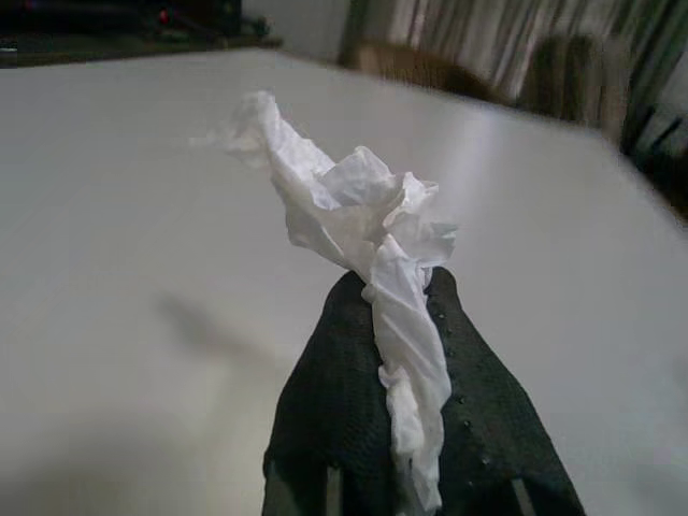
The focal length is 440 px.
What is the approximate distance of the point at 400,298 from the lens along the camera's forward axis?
67mm

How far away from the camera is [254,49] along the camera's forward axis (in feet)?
2.299

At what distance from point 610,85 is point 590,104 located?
132 millimetres

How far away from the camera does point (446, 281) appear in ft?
0.261

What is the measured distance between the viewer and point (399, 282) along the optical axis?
0.227 feet

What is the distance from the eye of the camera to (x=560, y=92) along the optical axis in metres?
0.996

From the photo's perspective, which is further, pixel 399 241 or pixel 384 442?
pixel 399 241

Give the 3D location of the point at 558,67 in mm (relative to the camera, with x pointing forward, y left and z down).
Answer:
(1013, -483, -444)

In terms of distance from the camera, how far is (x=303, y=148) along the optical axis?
98 millimetres

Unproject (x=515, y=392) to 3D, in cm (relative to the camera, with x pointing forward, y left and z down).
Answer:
(6.1, -2.3, 1.9)

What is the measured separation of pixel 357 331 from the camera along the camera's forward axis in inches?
2.59

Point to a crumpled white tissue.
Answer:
(359, 219)

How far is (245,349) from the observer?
0.532ft

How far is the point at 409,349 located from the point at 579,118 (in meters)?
1.057

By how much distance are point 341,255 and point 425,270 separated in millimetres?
17
